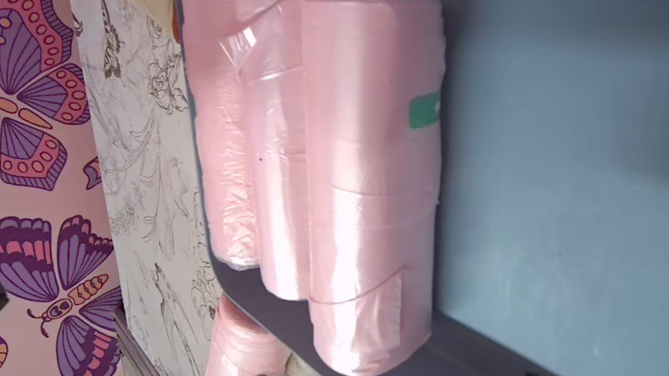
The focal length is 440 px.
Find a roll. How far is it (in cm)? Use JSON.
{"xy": [374, 43], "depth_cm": 13.5}
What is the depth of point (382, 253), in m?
0.152
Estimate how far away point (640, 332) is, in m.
0.134
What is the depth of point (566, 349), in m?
0.153
